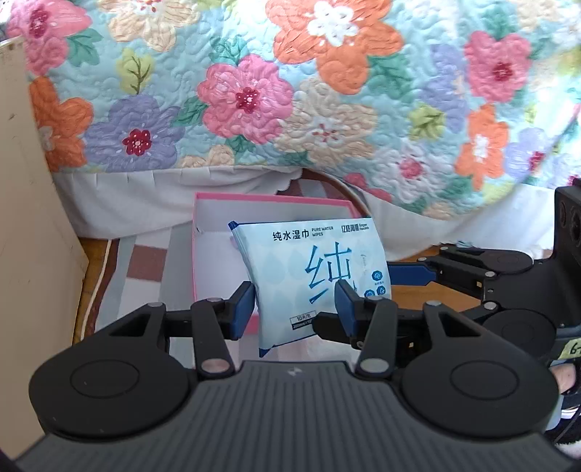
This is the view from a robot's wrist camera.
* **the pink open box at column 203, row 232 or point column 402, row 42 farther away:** The pink open box at column 203, row 232
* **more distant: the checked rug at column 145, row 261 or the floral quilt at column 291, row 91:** The checked rug
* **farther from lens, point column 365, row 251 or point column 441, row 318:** Point column 365, row 251
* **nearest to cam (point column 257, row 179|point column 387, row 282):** Point column 387, row 282
